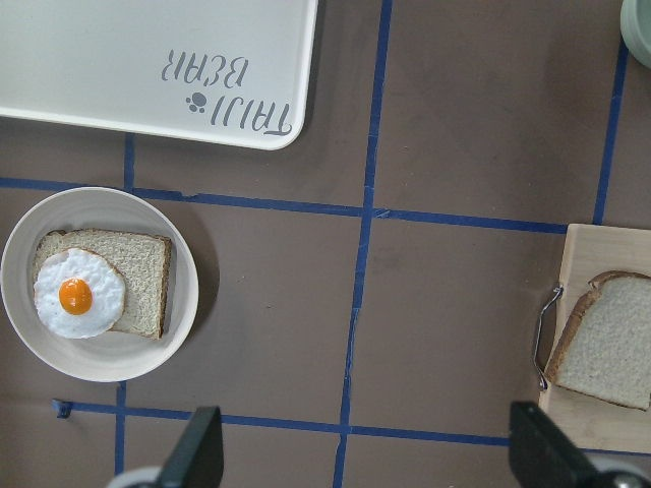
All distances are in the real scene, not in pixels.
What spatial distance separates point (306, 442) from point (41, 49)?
19.29 inches

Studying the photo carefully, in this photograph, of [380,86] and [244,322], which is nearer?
[380,86]

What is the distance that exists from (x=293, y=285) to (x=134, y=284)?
0.525ft

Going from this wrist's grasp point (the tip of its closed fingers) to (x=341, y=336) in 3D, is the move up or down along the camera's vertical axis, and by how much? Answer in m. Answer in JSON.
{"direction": "down", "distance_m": 0.041}

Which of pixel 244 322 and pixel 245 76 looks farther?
pixel 244 322

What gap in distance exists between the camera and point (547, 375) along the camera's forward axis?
48.9cm

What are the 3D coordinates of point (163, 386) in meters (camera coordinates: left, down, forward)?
(0.178, 0.155, 0.513)

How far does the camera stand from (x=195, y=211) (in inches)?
19.16

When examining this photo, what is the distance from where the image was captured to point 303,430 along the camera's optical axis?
0.520 m

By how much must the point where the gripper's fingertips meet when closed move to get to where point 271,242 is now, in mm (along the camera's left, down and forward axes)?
(70, -59, 331)

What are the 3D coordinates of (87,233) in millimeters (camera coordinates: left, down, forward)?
(240, -11, 473)

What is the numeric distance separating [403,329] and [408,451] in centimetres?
14.0

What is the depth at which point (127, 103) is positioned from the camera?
47.1cm

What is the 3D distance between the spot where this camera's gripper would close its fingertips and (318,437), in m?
0.394

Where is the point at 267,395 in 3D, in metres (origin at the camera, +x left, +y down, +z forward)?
(0.066, 0.165, 0.514)

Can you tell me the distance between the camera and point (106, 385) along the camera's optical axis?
51.4cm

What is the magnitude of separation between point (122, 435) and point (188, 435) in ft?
1.533

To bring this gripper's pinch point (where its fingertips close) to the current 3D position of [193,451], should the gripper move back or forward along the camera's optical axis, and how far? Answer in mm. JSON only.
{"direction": "back", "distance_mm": 42}

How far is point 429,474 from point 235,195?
0.372 m

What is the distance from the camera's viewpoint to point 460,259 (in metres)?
0.494

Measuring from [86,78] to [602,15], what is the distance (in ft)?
1.677

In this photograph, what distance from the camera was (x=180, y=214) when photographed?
1.598 ft

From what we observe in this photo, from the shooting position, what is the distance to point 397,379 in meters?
0.512

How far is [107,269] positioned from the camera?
0.469 metres
